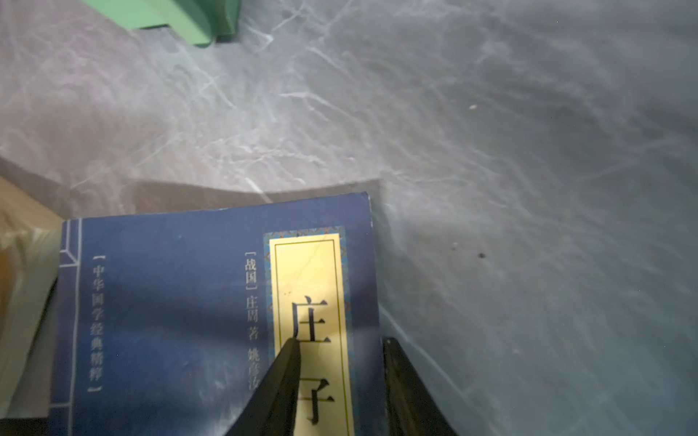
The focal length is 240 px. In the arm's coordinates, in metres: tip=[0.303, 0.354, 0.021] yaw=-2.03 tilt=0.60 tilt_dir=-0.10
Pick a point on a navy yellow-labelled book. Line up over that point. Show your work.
Navy yellow-labelled book: pixel (187, 293)
Spot straight below the gripper: (345, 347)
Offset right in the image: about -0.074 m
Offset up in the image: about 0.016 m
Image right, in the arm's axes = (cos(yaw), sin(yaw)) = (cos(-2.03), sin(-2.03)) = (-0.443, -0.896)
Image up, in the arm's axes = (-sin(yaw), cos(yaw)) = (0.896, -0.443)
Move = offset right * image right + offset up * image up = -0.074 * (-0.443, -0.896) + 0.016 * (0.896, -0.443) = (0.047, 0.059) m
New position = tip + move = (0.303, 0.354) + (0.047, 0.059) = (0.350, 0.413) m
Distance to move = sqrt(0.047^2 + 0.059^2) = 0.075 m
Lined up before moving (within 0.02 m)? 0.075 >= 0.02, so no
